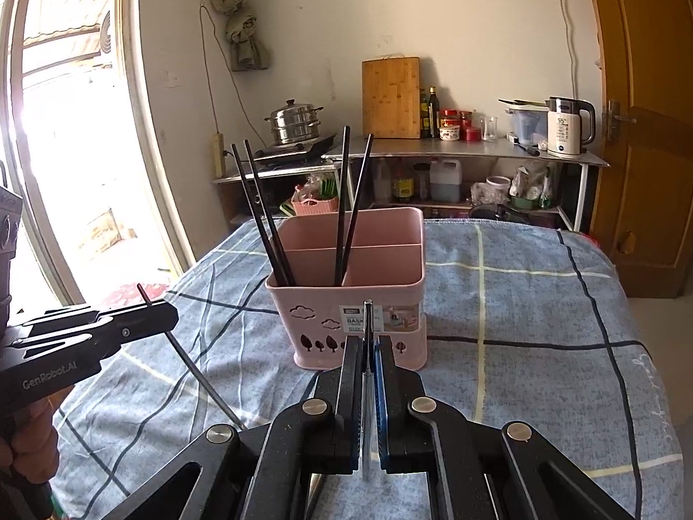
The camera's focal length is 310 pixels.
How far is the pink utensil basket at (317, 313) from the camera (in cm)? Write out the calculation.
Physical span: about 13.6 cm
Opposite edges: (270, 291), (423, 288)
Apparent span = sqrt((423 - 270)^2 + (291 - 288)^2) = 153 px
Distance = focal length * physical span / apparent span = 310 * 13.6 / 153 = 27.6 cm
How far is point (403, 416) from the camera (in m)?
0.074
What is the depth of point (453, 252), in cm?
48.2
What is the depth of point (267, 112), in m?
1.619
